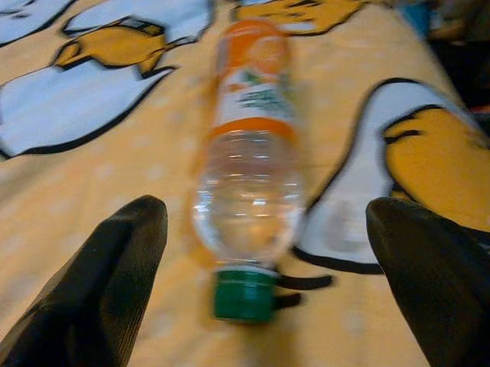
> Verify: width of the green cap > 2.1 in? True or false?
false
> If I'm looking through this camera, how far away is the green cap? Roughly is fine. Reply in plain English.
The z-distance from the camera to the green cap is 5 in.
